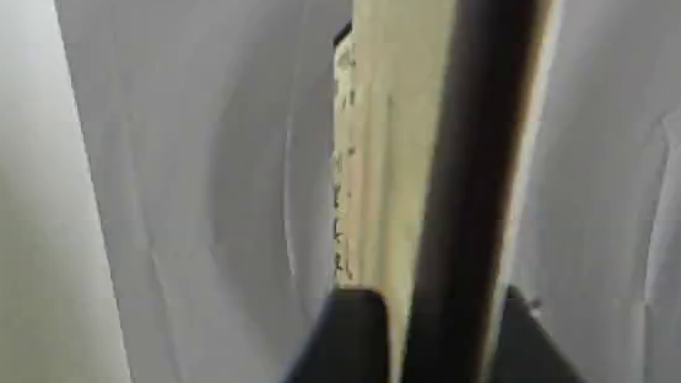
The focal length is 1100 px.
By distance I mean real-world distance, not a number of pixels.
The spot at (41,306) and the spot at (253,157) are 97 cm apart.
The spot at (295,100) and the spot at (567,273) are 45 cm apart.
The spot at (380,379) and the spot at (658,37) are 128 cm apart.
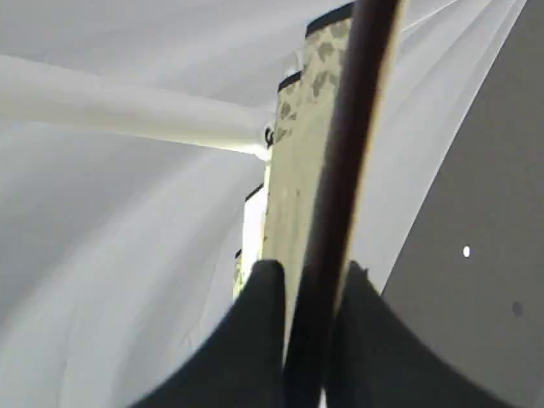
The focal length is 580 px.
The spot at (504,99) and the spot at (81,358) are 266 cm apart.
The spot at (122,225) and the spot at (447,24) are 82 cm apart.
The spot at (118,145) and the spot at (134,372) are 59 cm apart.
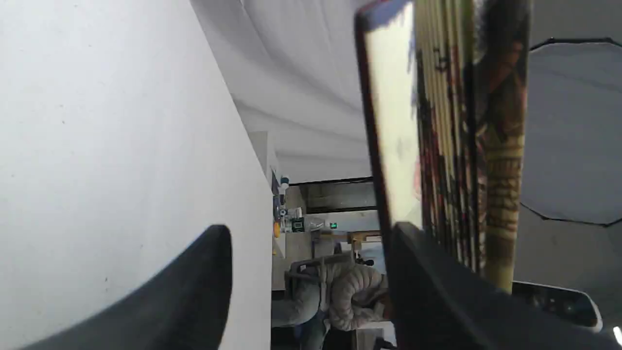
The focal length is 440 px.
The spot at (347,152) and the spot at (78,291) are 201 cm apart.
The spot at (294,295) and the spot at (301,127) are 149 cm apart.
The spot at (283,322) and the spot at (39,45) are 291 cm apart.
